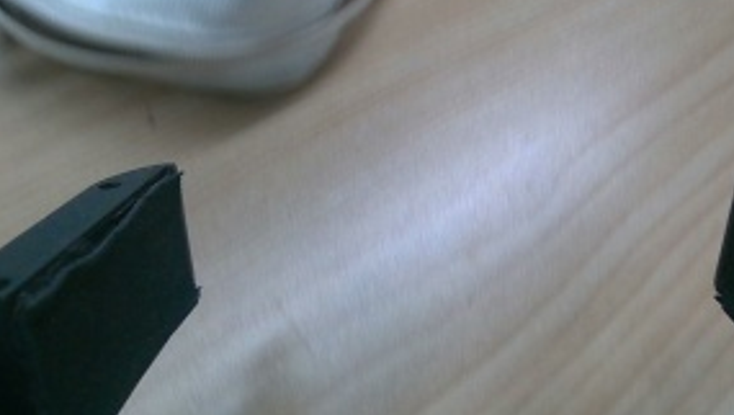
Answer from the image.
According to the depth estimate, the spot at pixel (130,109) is 0.167 meters from the camera.
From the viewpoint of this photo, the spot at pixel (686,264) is 0.148 meters away.
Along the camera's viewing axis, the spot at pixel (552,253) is 0.149 meters out.
